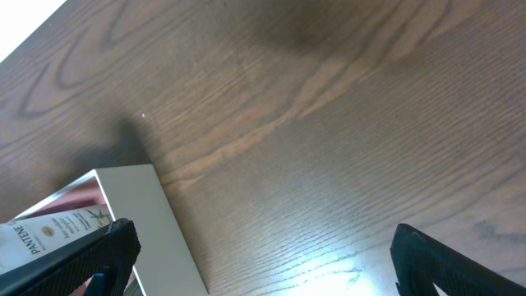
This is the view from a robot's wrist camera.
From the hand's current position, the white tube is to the left.
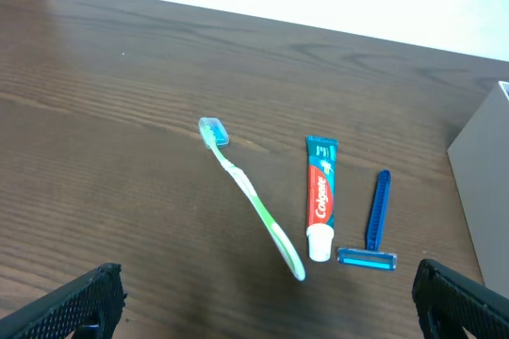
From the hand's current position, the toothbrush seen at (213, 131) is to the left.
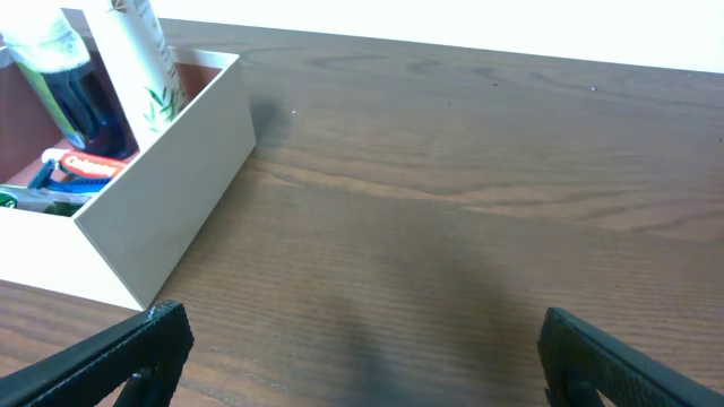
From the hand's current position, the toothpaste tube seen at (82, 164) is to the left.
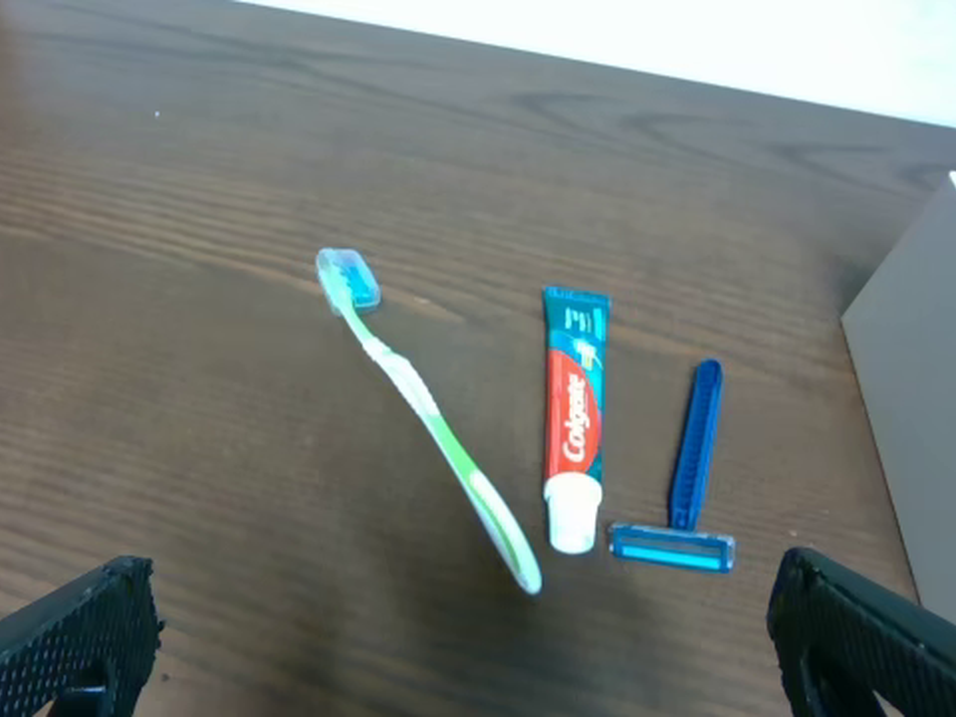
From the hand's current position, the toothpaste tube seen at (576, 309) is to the right.
